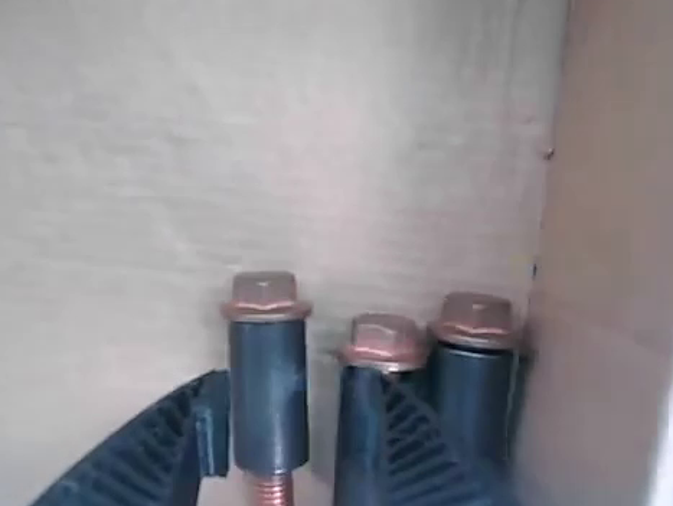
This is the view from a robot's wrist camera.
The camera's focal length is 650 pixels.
(1) Of the spot at pixel (278,229) and the sleeved bolt at (268,362), which sits deeper in the scene?
Solution: spot at pixel (278,229)
(2) What depth does the camera see the spot at pixel (100,75) at (centimeters)?
Solution: 16.1
(3) Determine whether the spot at pixel (6,144) or the spot at pixel (482,319) is closer to the camera.
Solution: spot at pixel (482,319)
(4) Tell me how far it is between the spot at pixel (278,229) and the sleeved bolt at (268,362). Answer in centimeters.
Solution: 3.8
(5) From this vantage point, how far off is the spot at pixel (458,74) (centimeters)?
Solution: 15.3
(6) How far is the spot at pixel (519,74) from me, looking through this camera (centimeters)?
Solution: 15.2
(7) the spot at pixel (264,451) further than 20 cm from cam
Write 1 for yes and 0 for no.
Solution: 0
